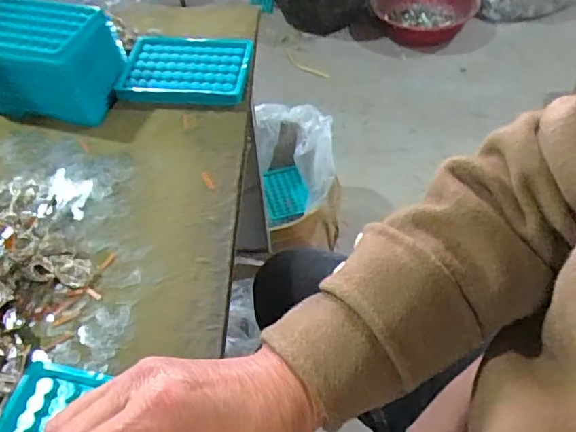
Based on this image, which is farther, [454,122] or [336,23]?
[336,23]

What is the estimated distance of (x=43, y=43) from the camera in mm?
483

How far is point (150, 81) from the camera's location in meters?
0.549

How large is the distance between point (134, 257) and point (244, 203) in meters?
0.393

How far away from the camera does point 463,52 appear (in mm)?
1738

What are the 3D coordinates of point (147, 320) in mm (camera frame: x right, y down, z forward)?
(-104, 78, 392)

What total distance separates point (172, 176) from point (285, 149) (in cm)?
68.4

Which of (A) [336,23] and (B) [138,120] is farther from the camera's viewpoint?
(A) [336,23]

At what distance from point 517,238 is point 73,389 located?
0.288m

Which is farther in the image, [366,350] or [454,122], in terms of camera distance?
[454,122]

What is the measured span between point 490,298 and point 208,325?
19.9cm

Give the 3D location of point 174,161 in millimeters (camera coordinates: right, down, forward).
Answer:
(-106, -51, 497)

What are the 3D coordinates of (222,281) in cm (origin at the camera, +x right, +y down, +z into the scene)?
(-5.1, 5.1, 41.2)

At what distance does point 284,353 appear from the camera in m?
0.268

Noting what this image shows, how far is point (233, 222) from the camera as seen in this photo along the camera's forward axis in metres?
0.448

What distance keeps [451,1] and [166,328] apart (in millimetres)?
1773

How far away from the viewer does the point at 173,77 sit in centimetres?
54.8

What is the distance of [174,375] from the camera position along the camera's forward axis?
231 mm

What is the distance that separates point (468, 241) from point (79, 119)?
0.400 m

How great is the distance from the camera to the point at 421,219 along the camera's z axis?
0.310 metres

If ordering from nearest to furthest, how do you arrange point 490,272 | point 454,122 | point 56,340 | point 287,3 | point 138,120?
point 490,272 → point 56,340 → point 138,120 → point 454,122 → point 287,3

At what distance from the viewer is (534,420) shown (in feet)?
0.777

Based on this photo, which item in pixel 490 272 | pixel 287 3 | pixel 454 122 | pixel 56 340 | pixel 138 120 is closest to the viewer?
pixel 490 272
